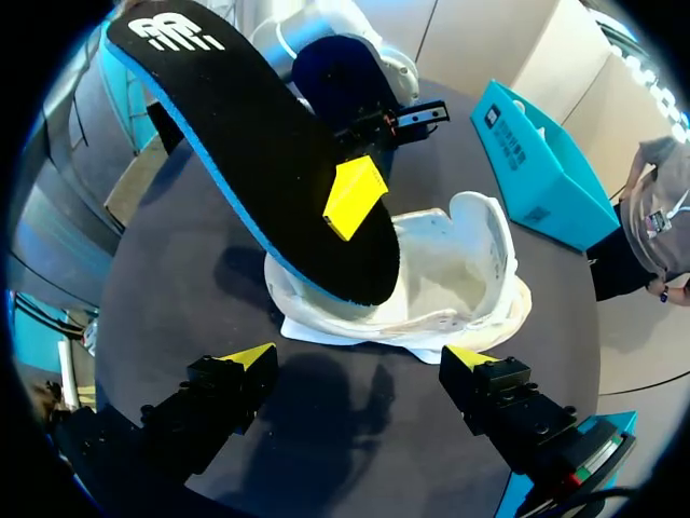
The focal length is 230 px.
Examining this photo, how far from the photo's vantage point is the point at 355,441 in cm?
18.0

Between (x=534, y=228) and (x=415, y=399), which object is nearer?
(x=415, y=399)

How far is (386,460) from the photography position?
0.175m

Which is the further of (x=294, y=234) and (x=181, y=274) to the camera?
(x=181, y=274)

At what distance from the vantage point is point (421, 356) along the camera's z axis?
0.216 meters

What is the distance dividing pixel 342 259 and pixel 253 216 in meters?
0.051

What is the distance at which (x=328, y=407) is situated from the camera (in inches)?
7.56

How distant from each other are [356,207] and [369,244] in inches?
1.20

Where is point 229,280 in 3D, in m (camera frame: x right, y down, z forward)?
(-0.146, 0.016, 0.224)

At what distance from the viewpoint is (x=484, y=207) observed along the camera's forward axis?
0.360ft

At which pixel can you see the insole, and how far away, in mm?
[259,150], 73 mm

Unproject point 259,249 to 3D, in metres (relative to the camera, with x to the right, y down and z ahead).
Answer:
(-0.116, -0.018, 0.243)

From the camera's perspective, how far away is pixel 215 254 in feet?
0.760

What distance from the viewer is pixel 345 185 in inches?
4.21

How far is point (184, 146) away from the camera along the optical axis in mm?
292

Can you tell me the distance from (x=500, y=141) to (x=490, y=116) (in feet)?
0.320

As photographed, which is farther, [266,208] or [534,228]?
[534,228]

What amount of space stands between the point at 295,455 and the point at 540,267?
453 mm
